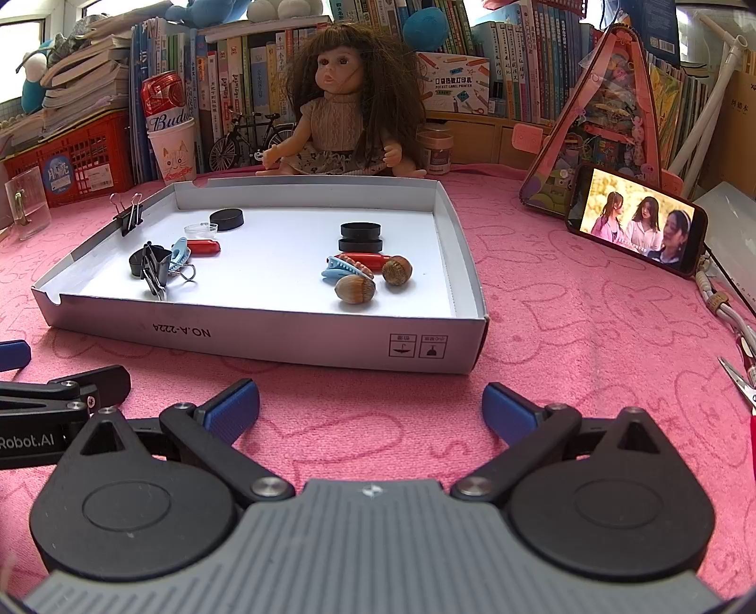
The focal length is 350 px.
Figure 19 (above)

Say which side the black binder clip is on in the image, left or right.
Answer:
Left
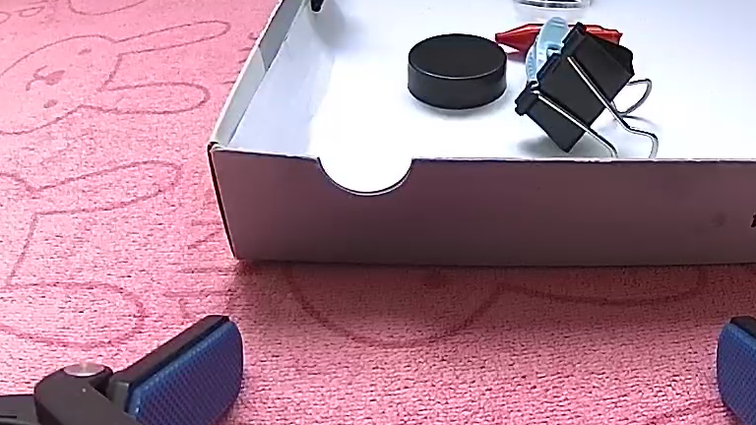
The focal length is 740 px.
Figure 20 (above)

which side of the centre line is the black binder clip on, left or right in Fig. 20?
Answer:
Right
